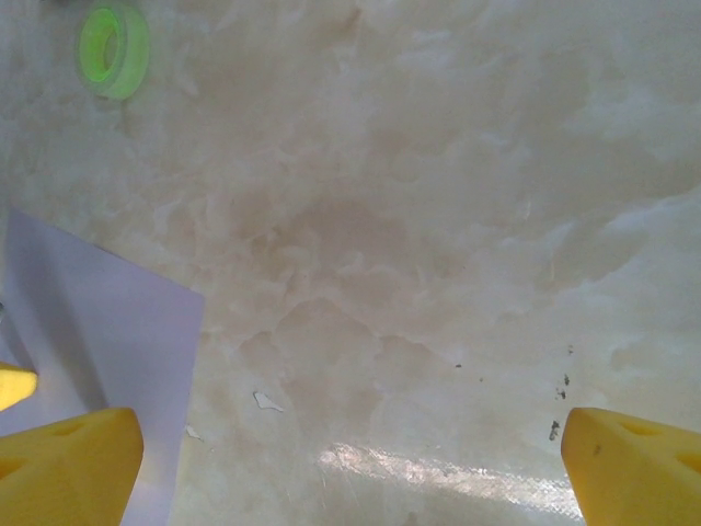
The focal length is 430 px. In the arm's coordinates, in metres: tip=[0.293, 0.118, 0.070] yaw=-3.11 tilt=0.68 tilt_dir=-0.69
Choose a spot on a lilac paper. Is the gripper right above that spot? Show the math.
Lilac paper: at (105, 329)
Spot straight below the gripper: (444, 368)
Gap right in the picture ≈ -0.195 m
Gap up in the picture ≈ -0.001 m
Picture right, in the arm's axes = (cos(yaw), sin(yaw)) = (cos(-3.11), sin(-3.11)) = (-1.000, -0.032)
Picture up, in the arm's axes = (-sin(yaw), cos(yaw)) = (0.032, -1.000)
Move = gap right × picture right + gap up × picture up = -0.195 × (-1.000, -0.032) + (-0.001) × (0.032, -1.000) = (0.195, 0.007) m
Goal = tip + move = (0.293, 0.118) + (0.195, 0.007) = (0.488, 0.125) m
Length of the move = √(0.195² + 0.007²) = 0.195 m
Lined up (within 0.02 m)? 0.195 ≥ 0.02, so no
